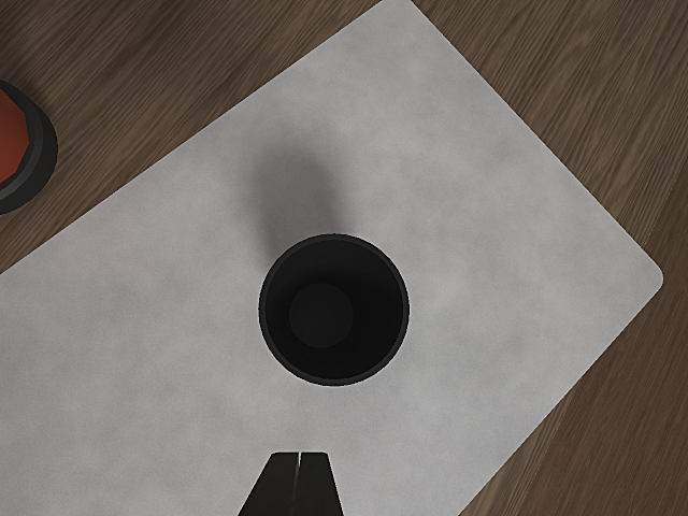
(1) Is the cup at (333, 310) less than 400 mm out from the lens? Format: JSON
Solution: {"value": true}
(2) How far would I have to move to get from the spot at pixel (392, 28) to the cup at (333, 310) in a straight line? I need it in mm. Format: JSON
Solution: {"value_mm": 224}
(3) What is the distance between the camera and the spot at pixel (641, 177)? I need it in mm. Format: JSON
Solution: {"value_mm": 336}
